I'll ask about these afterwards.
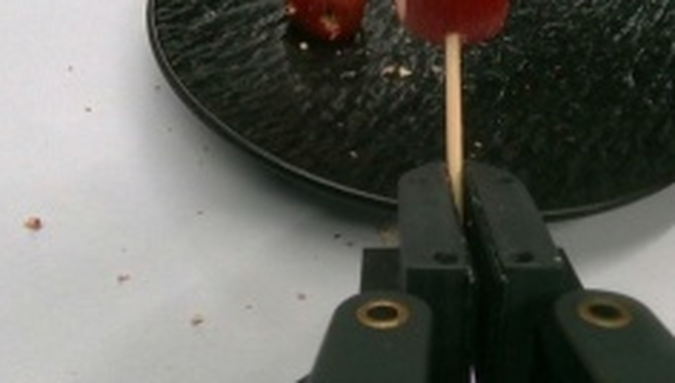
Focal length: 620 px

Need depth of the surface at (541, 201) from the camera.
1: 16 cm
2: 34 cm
1
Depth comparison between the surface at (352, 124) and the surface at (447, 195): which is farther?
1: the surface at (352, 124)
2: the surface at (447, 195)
1
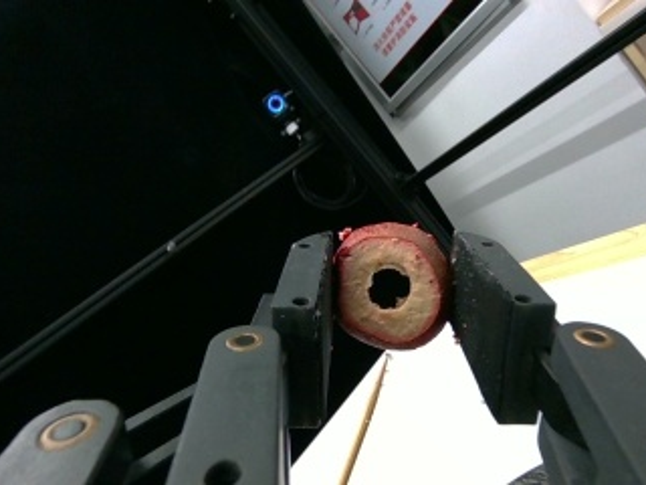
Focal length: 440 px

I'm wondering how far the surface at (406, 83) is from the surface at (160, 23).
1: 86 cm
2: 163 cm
1
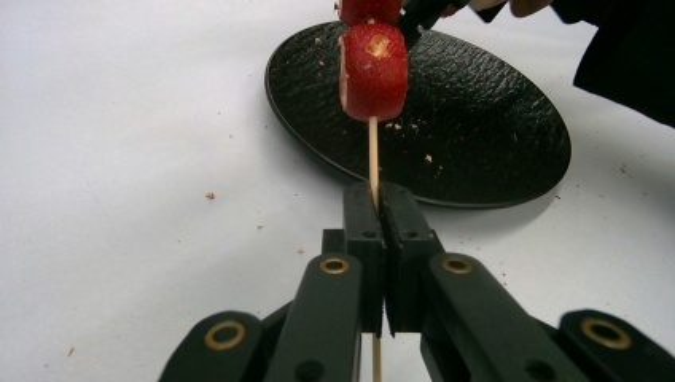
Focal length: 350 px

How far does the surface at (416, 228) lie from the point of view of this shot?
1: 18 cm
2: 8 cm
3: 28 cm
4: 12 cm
2
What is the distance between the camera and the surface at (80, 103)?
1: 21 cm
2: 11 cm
1
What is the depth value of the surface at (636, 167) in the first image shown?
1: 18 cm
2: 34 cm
1
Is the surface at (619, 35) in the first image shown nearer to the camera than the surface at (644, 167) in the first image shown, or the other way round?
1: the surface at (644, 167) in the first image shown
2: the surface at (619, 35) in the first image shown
1
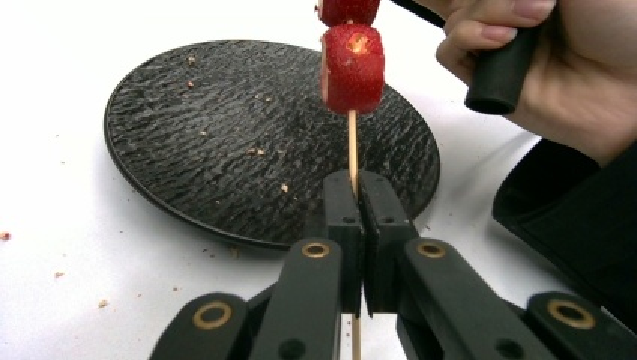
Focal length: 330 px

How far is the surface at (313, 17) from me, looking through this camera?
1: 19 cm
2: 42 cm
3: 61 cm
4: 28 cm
2
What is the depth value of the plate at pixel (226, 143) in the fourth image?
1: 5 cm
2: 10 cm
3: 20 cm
3
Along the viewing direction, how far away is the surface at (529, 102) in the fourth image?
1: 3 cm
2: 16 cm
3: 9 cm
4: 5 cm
2
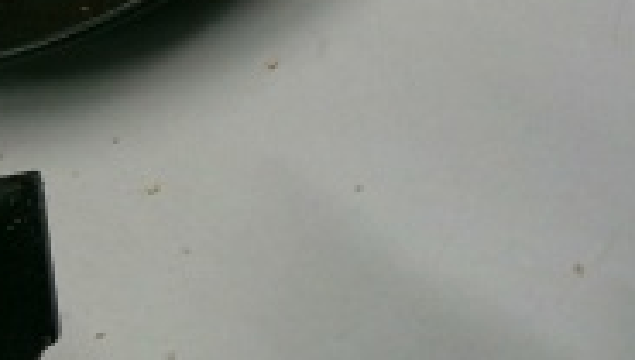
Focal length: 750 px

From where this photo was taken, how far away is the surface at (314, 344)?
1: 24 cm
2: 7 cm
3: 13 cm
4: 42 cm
3
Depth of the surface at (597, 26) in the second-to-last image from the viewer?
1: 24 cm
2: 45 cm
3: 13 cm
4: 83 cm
3
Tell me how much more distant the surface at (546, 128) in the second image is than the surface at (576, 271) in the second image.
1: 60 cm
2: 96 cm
2
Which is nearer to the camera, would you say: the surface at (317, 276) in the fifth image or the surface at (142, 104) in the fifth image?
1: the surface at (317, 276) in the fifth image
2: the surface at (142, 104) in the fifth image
1
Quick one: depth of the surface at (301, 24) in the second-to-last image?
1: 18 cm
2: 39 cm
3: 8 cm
2
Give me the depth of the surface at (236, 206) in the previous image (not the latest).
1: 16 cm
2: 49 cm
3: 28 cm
1
